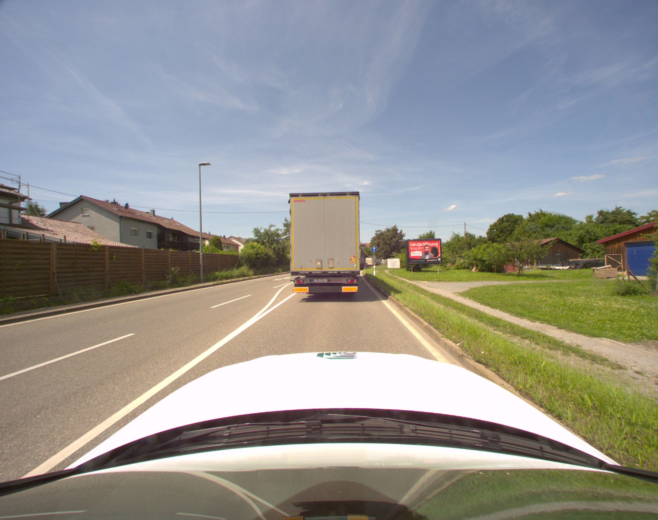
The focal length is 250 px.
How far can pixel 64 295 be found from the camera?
854cm

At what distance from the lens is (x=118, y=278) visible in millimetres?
10949

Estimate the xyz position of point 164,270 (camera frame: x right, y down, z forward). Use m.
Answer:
(-9.45, 0.67, 13.78)

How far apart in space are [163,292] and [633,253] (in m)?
39.0

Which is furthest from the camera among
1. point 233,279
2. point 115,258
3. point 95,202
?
point 95,202

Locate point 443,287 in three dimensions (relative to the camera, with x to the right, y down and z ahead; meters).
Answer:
(7.52, 1.96, 16.80)

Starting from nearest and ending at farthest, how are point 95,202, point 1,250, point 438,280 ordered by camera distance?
point 1,250
point 438,280
point 95,202

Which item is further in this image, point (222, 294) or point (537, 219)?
point (537, 219)

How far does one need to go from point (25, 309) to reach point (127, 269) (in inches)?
158

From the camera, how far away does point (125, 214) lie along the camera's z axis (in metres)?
33.3

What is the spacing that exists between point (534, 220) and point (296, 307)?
208ft

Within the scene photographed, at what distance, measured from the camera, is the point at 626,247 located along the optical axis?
2432 centimetres

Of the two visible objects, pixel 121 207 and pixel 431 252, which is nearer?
pixel 431 252

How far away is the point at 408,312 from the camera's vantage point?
20.9 feet

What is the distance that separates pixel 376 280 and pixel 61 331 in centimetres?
1433

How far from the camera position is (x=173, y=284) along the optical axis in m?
13.8

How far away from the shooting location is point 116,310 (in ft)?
25.7

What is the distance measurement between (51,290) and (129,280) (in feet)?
10.2

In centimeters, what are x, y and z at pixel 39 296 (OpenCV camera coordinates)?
(-956, 121, 802)

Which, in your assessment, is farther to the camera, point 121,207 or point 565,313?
point 121,207

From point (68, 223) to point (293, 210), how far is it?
31.3 meters

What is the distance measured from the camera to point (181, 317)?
6877 mm

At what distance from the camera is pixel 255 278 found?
69.3 ft
